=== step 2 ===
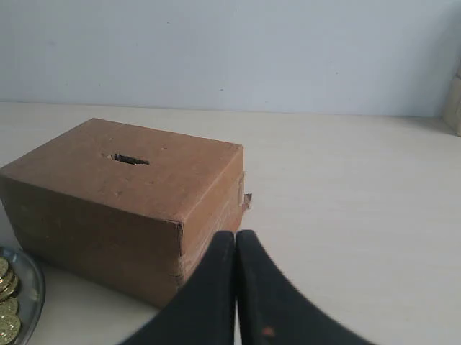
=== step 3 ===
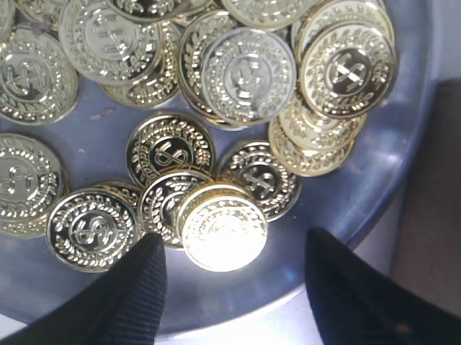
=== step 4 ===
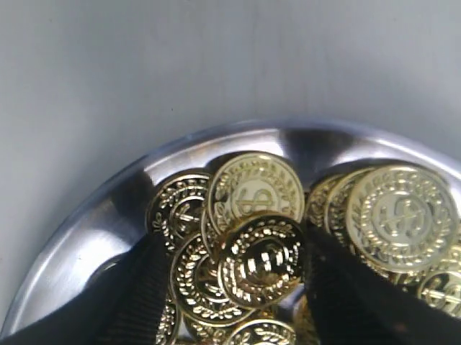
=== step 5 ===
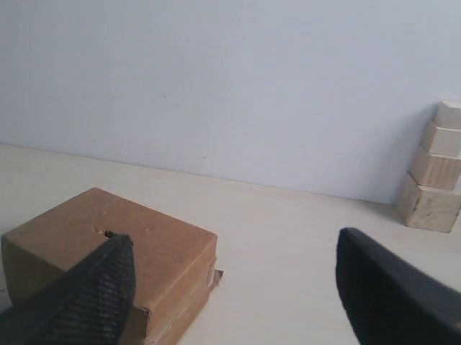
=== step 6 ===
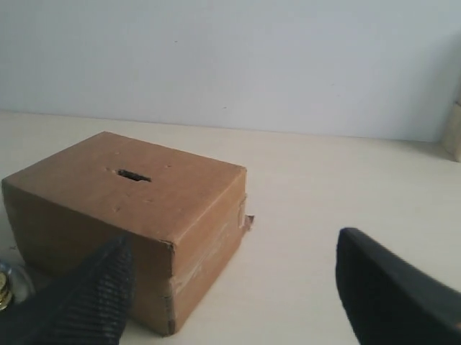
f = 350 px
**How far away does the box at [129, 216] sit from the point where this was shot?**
Around 28.9 cm.

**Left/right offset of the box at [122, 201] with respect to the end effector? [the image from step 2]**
Left 8.6 cm.

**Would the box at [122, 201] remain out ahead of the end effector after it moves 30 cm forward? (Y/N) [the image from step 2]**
N.

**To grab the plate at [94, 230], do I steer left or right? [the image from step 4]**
Left.

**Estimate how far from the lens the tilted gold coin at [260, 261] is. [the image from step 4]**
Around 11.6 cm.

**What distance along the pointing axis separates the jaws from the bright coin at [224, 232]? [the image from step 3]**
Around 1.9 cm.

